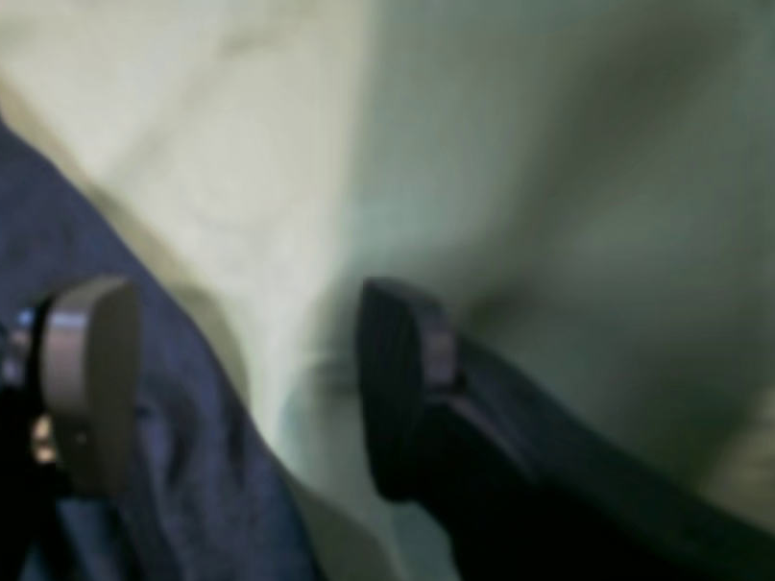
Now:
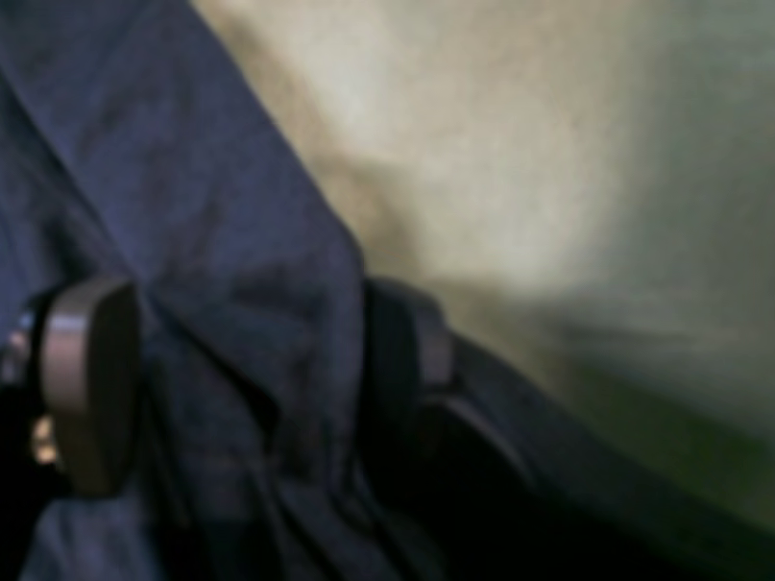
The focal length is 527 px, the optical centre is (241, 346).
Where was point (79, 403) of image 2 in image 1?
on the gripper
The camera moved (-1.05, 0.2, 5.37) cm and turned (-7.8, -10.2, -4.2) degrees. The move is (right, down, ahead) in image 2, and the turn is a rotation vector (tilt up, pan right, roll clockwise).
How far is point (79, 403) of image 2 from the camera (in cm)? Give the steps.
Match in image 1: it moves with the camera, so can't triangulate
Depth ≈ 8.1 cm
